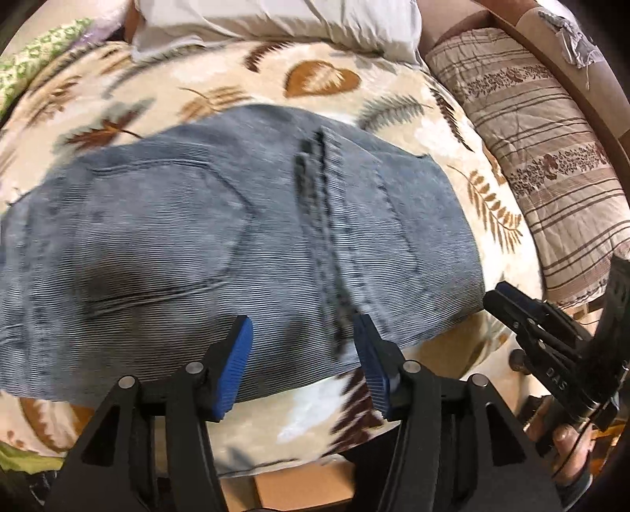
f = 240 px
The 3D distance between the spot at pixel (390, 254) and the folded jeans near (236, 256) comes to 10.8 centimeters.
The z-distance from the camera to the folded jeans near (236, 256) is 15.1 centimeters.
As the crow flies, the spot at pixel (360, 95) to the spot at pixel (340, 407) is 39.0 centimeters.
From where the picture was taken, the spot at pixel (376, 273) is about 15.9 centimeters away.
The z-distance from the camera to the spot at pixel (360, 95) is 30.1 centimeters.
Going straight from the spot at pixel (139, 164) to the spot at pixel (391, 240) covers 20.4 centimeters.
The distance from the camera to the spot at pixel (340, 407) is 14.9 centimeters.
